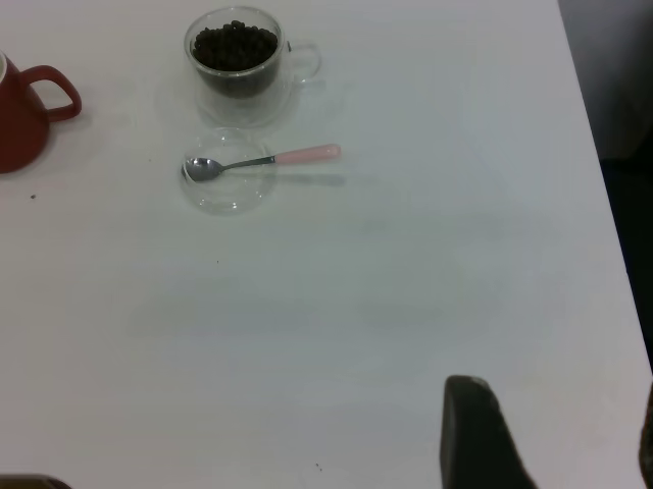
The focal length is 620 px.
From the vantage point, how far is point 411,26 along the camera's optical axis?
0.655 meters

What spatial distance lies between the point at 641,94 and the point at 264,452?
0.939m

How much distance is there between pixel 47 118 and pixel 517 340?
456 millimetres

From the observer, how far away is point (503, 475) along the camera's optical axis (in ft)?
0.288

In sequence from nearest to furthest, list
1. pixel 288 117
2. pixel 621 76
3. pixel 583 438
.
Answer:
pixel 583 438 → pixel 288 117 → pixel 621 76

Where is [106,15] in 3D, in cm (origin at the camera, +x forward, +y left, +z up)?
(67.2, 23.0, 25.2)

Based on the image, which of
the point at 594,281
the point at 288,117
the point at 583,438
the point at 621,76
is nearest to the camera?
the point at 583,438

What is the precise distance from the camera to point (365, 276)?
511 mm

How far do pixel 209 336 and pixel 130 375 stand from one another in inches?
2.55

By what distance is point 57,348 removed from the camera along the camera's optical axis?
48.4 centimetres

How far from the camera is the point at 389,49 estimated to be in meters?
0.639

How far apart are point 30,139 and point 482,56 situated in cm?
43.8

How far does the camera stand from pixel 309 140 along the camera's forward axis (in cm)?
58.3

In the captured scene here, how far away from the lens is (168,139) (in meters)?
0.585

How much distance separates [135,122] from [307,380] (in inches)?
12.00

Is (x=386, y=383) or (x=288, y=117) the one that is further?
(x=288, y=117)

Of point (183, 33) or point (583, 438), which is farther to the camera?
point (183, 33)

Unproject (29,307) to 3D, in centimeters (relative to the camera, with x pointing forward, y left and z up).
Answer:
(50.2, 23.4, -4.6)

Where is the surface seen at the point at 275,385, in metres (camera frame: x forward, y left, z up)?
(0.467, 0.034, -0.102)

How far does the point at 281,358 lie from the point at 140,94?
310mm

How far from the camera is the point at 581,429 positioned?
1.469 ft

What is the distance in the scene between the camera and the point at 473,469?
8.9 cm
